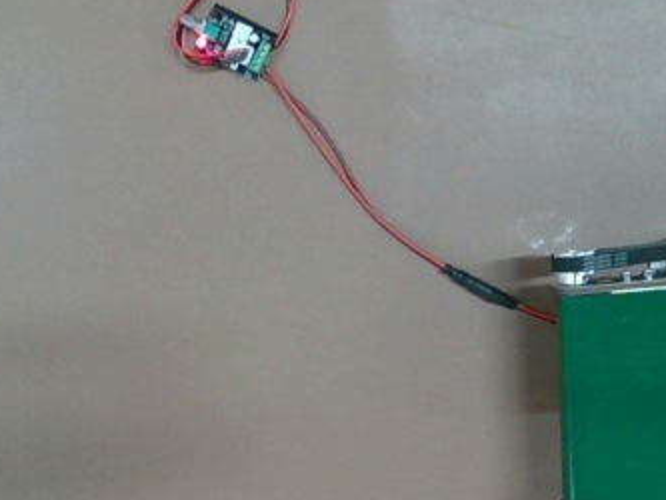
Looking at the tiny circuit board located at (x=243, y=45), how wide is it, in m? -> roughly 0.035 m
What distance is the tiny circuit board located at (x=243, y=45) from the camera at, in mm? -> roughly 533 mm
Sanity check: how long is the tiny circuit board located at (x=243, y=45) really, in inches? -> roughly 2.1 in
